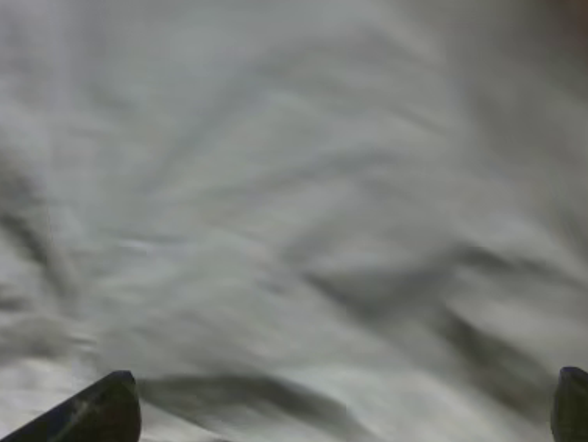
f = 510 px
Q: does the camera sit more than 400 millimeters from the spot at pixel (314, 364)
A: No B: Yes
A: A: No
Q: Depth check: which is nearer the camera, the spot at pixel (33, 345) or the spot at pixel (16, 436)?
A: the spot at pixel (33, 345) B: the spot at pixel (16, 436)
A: B: the spot at pixel (16, 436)
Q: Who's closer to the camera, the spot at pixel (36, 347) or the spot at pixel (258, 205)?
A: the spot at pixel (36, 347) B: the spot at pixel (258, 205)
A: B: the spot at pixel (258, 205)
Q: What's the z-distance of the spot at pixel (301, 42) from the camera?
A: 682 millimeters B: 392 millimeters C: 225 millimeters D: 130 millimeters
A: C: 225 millimeters
